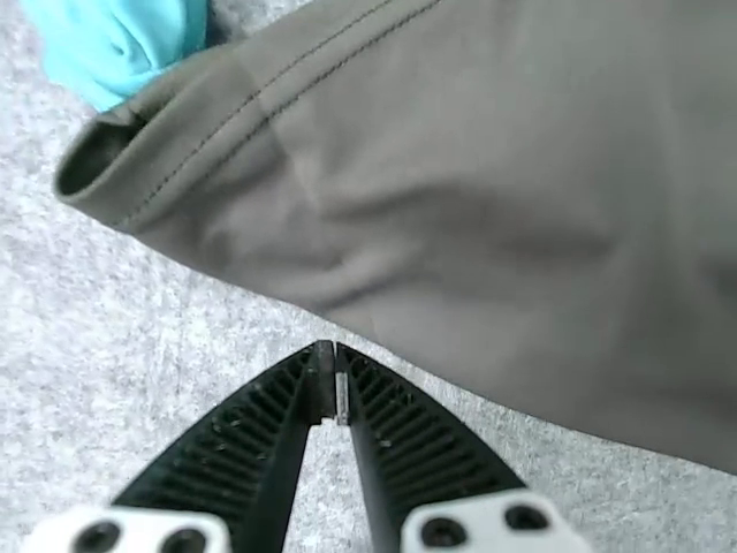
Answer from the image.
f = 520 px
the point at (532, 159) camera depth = 6.1 inches
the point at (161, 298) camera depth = 7.1 inches
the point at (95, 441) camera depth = 7.7 inches
